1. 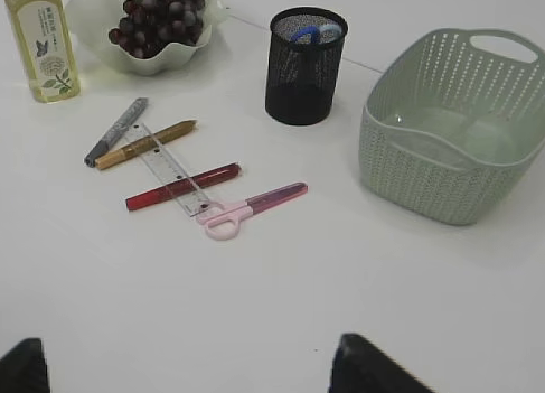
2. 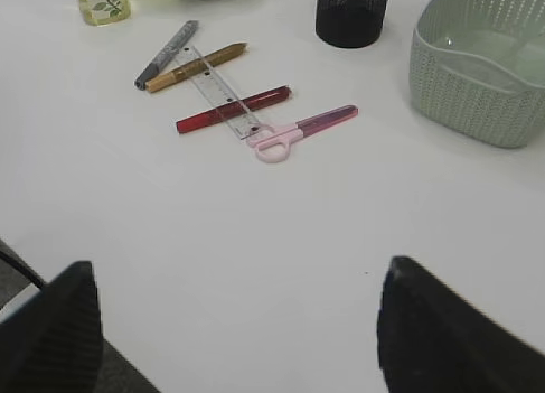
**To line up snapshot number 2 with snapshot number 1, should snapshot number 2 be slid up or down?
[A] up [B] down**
[B] down

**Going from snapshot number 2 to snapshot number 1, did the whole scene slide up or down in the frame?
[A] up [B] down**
[B] down

